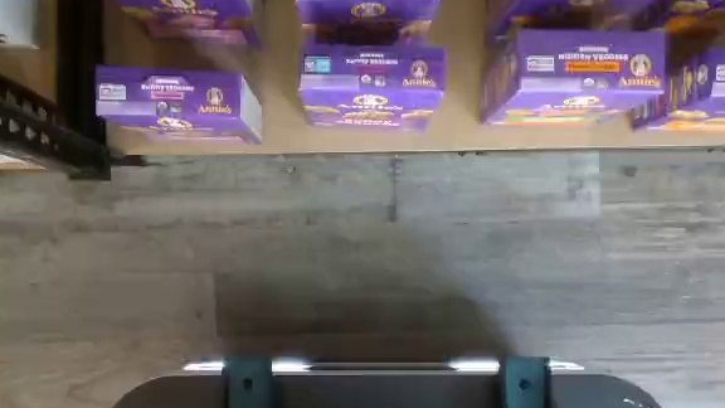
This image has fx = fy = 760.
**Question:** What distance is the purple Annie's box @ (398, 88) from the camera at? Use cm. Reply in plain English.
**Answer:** Close to 72.8 cm.

